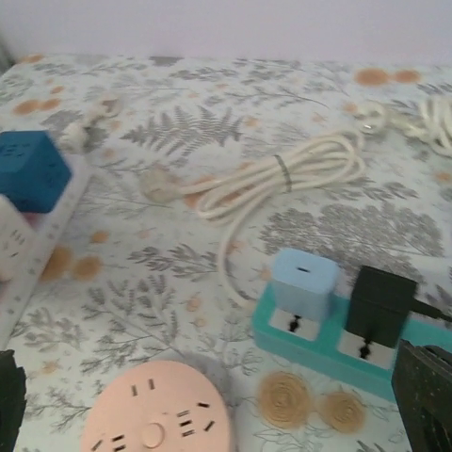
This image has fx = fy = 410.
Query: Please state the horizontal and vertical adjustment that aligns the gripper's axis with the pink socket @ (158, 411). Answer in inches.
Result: Move the gripper 1.5 inches to the left and 6.0 inches down.
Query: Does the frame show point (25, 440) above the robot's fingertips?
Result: No.
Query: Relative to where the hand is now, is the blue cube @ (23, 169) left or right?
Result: Left, judging by the image.
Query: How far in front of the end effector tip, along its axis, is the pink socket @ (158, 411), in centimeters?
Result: Roughly 11.8 centimeters.
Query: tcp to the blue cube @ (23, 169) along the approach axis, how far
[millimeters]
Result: 279 millimeters in the pointing direction.
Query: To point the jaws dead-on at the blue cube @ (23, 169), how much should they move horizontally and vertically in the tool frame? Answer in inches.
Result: To line the gripper up with the blue cube @ (23, 169) in its own frame, it should move 7.1 inches to the left and 1.5 inches down.
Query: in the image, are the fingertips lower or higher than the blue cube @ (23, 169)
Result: In the image, the fingertips appear lower than the blue cube @ (23, 169).
